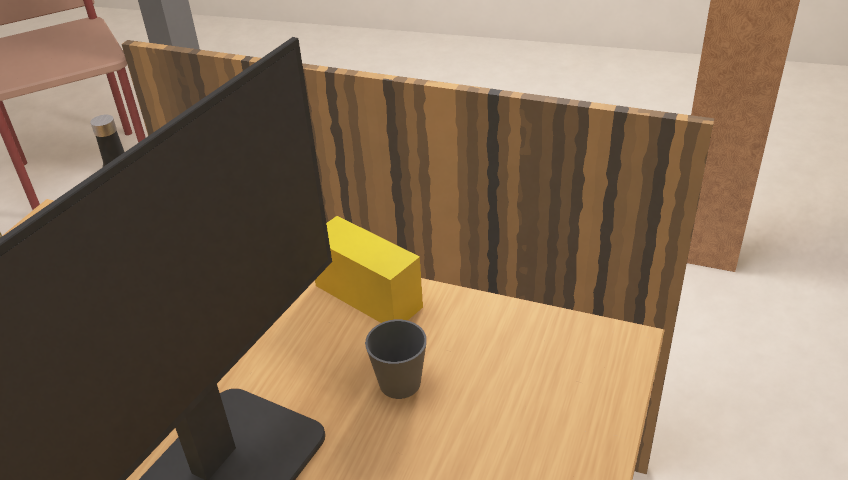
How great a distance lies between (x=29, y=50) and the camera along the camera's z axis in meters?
2.691

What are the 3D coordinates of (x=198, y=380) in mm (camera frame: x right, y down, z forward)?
(-249, 155, 926)

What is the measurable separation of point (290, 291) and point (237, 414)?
0.609 feet

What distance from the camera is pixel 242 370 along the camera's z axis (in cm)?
116.8

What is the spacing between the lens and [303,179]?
100.7 centimetres

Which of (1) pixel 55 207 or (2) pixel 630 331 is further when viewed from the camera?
(2) pixel 630 331

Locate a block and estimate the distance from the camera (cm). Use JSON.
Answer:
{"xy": [371, 273], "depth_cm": 117.6}

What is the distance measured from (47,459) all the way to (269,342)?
47.0cm

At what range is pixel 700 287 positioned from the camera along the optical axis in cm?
233.7

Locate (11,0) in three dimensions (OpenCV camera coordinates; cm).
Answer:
(-133.9, -77.7, 272.2)

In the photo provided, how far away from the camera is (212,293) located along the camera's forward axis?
907 millimetres

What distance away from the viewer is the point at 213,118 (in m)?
0.833

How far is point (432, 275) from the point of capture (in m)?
1.731

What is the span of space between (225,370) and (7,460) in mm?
285

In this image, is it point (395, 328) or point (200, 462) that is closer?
point (200, 462)

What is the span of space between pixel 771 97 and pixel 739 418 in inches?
30.51

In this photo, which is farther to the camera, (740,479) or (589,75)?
(589,75)

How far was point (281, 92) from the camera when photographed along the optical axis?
0.922 meters
